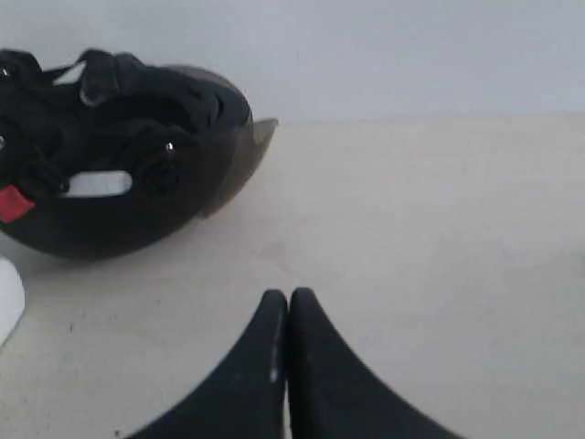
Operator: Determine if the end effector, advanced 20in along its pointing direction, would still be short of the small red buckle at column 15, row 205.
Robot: Nope.
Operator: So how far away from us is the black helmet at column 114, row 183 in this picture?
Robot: 13.7in.
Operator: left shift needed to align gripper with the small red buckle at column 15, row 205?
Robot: Yep.
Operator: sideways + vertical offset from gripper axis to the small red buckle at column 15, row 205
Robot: Left 7.9in, down 1.9in.
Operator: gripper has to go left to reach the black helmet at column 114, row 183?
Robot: Yep.
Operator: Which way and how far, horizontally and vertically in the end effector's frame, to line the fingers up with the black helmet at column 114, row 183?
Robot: Left 5.2in, down 1.5in.
